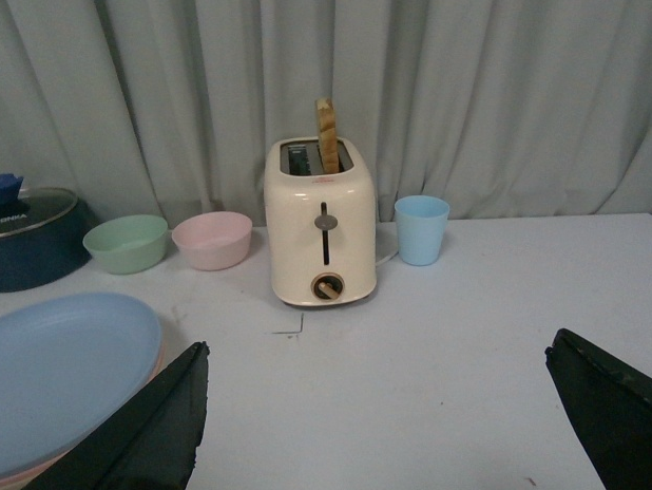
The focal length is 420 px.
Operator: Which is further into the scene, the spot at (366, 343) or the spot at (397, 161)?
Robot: Between the spot at (366, 343) and the spot at (397, 161), the object deeper in the scene is the spot at (397, 161).
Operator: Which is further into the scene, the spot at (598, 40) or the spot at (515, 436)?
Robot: Between the spot at (598, 40) and the spot at (515, 436), the object deeper in the scene is the spot at (598, 40).
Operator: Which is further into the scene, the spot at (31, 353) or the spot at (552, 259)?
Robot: Between the spot at (31, 353) and the spot at (552, 259), the object deeper in the scene is the spot at (552, 259).
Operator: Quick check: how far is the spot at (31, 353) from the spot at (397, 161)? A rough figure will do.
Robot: Going straight from the spot at (31, 353) to the spot at (397, 161) covers 0.54 m.
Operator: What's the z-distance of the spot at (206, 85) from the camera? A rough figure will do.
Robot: From the lens, the spot at (206, 85) is about 0.59 m away.
